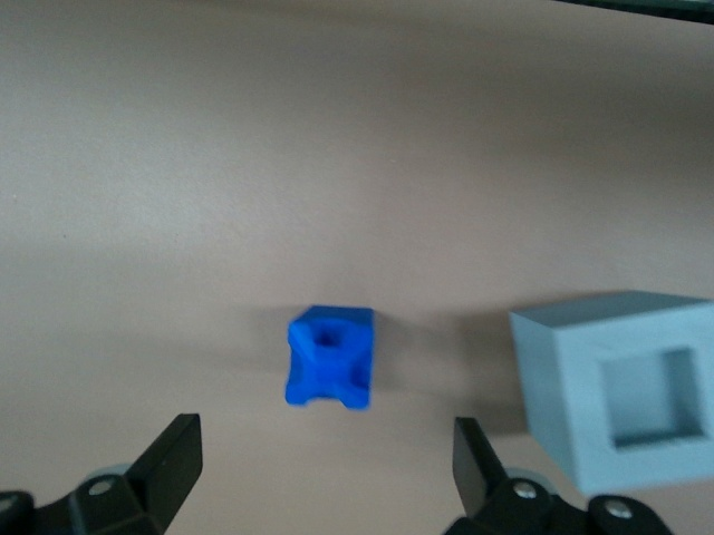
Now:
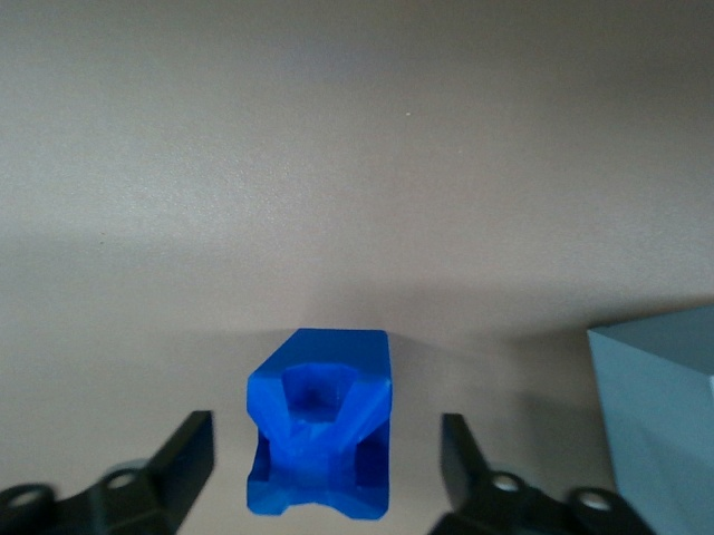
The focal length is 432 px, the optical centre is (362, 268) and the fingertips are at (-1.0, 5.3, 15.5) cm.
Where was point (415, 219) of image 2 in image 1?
[395, 232]
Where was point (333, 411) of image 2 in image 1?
[340, 344]
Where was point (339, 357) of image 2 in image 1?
[342, 317]
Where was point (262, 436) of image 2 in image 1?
[297, 355]
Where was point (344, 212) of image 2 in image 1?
[346, 226]
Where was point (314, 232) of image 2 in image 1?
[325, 239]
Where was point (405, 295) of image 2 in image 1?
[386, 284]
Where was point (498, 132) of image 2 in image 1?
[453, 175]
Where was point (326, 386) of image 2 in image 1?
[334, 333]
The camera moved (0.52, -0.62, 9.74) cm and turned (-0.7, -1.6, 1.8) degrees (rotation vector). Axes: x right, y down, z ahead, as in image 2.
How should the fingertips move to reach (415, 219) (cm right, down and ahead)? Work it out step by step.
Same point in image 1: (395, 232)
Lens distortion: small
Corrected for the turn = (395, 232) rotated by (0.7, 1.6, -1.8) degrees = (406, 225)
Parallax in x = 406 - 415 = -9 px, too small to triangulate
Depth by eye: about 21.1 cm
Right of the camera = (x - centre x) * depth / focal length = (415 - 362) * 21.1 / 432 = 2.6 cm
Down from the camera = (y - centre y) * depth / focal length = (219 - 268) * 21.1 / 432 = -2.4 cm
From the fingertips = (right, down, depth) - fingertips = (2.6, -2.4, 21.1) - (-1.0, 5.3, 15.5) = (3.6, -7.7, 5.6) cm
Between the fingers? no
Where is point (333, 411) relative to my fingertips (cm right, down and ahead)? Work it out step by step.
Same point in image 1: (340, 344)
Lens distortion: small
Corrected for the turn = (340, 344) rotated by (0.7, 1.6, -1.8) degrees = (354, 339)
Parallax in y = 339 - 411 = -72 px
Pixels from centre = 339 - 268 = 71 px
Depth = (focal length * move down - pixels from centre * move ahead) / parallax = (432 * (-0.62) - 71 * 9.74) / (-72) = (-267.84 - 691.54) / (-72) = -959.38 / (-72) = 13.3 cm
Right of the camera = (x - centre x) * depth / focal length = (333 - 362) * 13.3 / 432 = -0.9 cm
Down from the camera = (y - centre y) * depth / focal length = (411 - 268) * 13.3 / 432 = 4.4 cm
From the fingertips = (right, down, depth) - fingertips = (-0.9, 4.4, 13.3) - (-1.0, 5.3, 15.5) = (0.1, -0.9, -2.2) cm
Between the fingers? maybe
